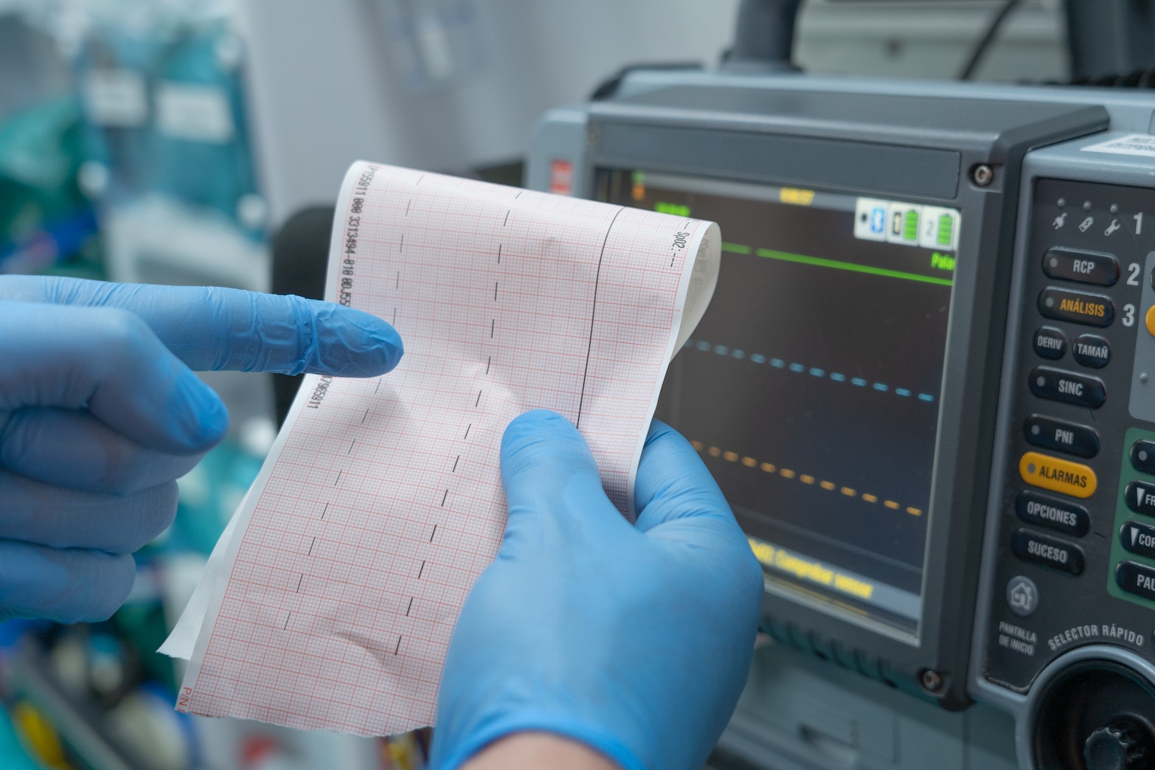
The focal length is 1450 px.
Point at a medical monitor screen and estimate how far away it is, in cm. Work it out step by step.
Position in the image: (817, 383)
Opposite edges: (777, 188), (870, 626)
Apparent span = √((870 − 777)² + (626 − 188)²) = 448 px
True span ≈ 16.9 cm
Distance = focal length × true span ÷ apparent span = 1450 × 16.9 ÷ 448 = 54.7 cm
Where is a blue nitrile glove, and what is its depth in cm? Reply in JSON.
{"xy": [606, 619], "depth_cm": 42.9}
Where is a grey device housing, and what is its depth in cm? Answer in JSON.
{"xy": [988, 740], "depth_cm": 54.2}
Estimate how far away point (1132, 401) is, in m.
0.46
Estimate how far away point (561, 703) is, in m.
0.41
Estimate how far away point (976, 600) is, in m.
0.51
